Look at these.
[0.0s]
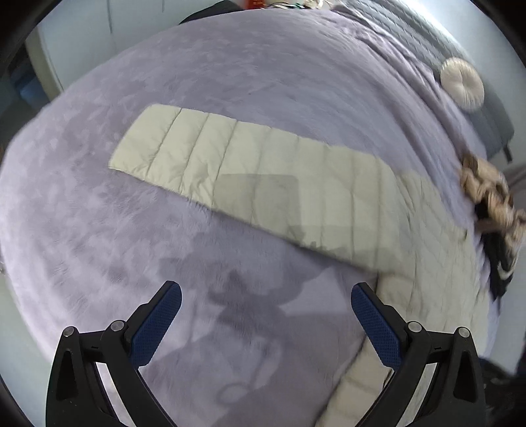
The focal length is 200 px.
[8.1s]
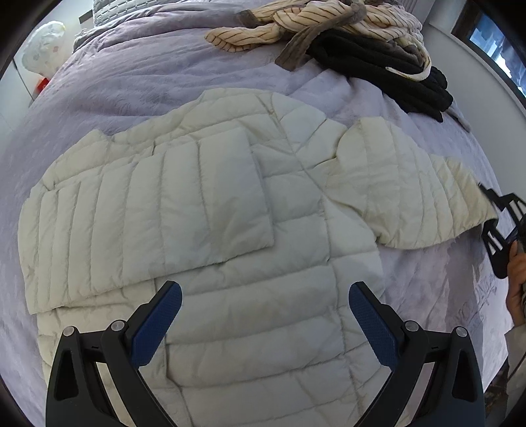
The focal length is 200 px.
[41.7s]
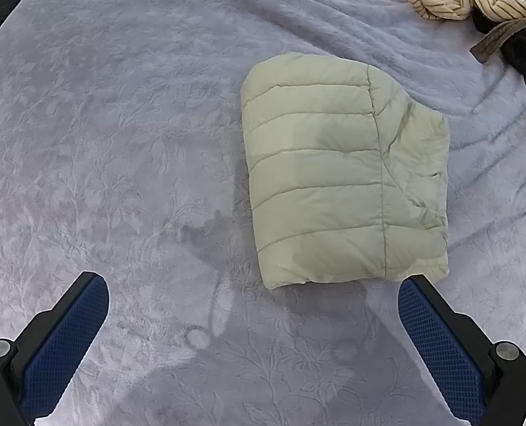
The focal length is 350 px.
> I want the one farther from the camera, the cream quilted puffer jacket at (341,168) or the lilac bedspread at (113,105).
the lilac bedspread
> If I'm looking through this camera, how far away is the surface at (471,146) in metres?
0.475 meters
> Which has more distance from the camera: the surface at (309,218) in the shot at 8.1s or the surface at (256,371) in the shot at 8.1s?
the surface at (309,218) in the shot at 8.1s
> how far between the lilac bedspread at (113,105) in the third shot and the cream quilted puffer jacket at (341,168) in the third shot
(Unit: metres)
0.373 meters
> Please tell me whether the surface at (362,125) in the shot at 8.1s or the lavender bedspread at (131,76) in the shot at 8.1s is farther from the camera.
the lavender bedspread at (131,76) in the shot at 8.1s
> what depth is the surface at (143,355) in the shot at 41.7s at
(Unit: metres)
0.361 meters
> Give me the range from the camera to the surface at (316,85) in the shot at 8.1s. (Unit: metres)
0.289 meters
